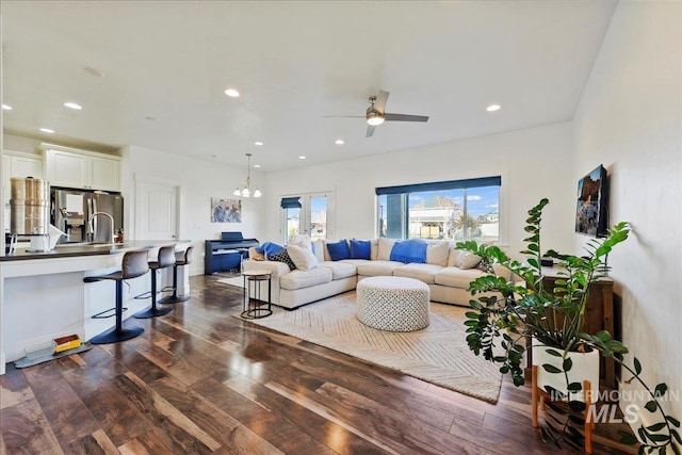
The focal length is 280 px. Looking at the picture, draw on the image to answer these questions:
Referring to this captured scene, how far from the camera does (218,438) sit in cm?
154

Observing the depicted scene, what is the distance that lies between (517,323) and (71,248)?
158 inches

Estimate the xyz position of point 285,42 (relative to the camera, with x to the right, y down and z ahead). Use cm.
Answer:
(-47, -155, 232)

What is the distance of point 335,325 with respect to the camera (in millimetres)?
3285

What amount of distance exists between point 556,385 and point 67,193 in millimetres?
6922

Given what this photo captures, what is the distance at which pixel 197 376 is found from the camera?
216 cm

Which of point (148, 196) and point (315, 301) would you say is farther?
point (148, 196)

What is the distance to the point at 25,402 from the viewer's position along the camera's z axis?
185 cm

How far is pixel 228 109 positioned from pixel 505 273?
4.62 metres

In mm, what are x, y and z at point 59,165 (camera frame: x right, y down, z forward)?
(-4892, -1073, 4824)

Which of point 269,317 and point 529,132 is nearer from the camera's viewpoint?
point 269,317

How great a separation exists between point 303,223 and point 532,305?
626 cm

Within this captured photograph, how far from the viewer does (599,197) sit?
2.31 m

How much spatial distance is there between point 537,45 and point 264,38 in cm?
230

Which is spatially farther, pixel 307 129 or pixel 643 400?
pixel 307 129

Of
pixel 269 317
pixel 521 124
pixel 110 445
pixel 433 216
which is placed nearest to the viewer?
pixel 110 445

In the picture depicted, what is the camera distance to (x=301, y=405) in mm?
1823

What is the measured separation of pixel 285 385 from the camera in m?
2.06

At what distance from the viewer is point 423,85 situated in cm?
303

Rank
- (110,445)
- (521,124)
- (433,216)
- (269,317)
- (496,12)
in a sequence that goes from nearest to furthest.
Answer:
(110,445) → (496,12) → (269,317) → (521,124) → (433,216)

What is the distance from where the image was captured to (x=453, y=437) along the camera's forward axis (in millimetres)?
1560

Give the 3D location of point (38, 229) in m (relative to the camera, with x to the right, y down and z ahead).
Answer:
(-2.72, 0.02, 2.50)

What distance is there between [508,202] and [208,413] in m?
4.92
